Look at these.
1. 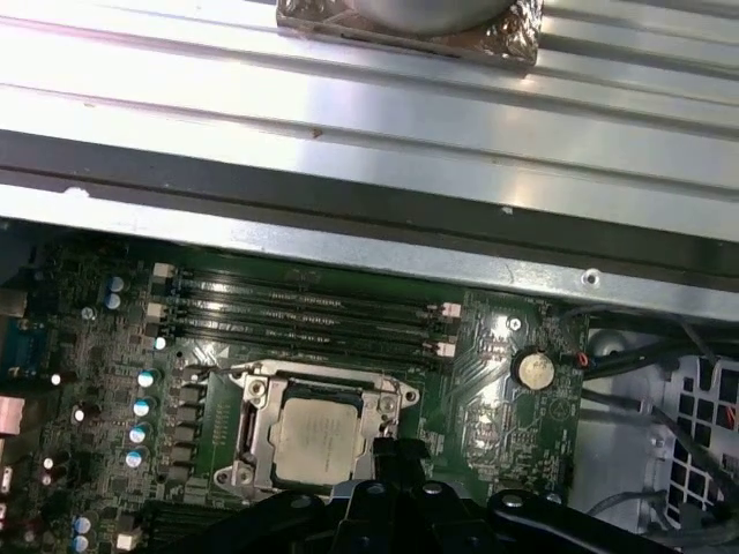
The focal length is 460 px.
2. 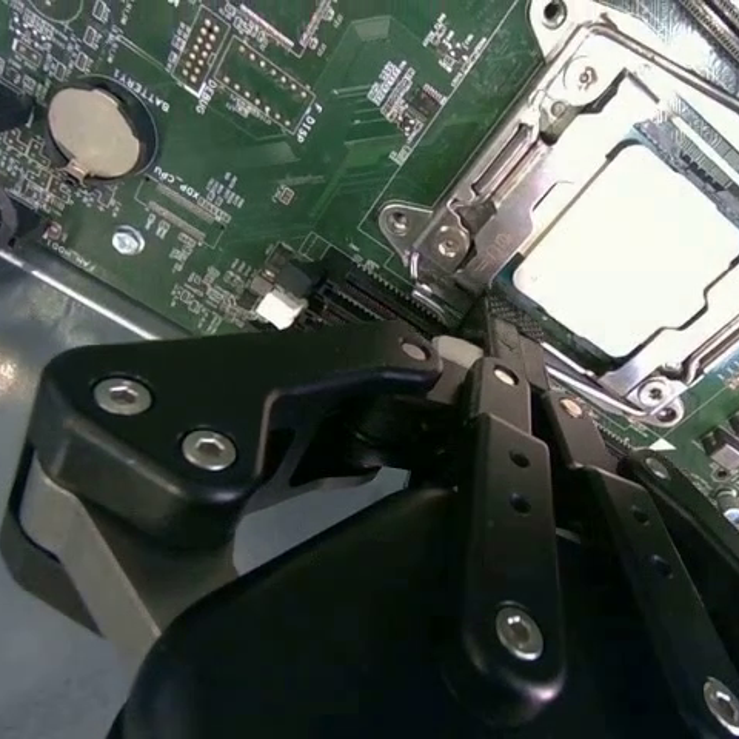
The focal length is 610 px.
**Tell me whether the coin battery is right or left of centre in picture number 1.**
right

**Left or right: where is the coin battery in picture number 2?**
left

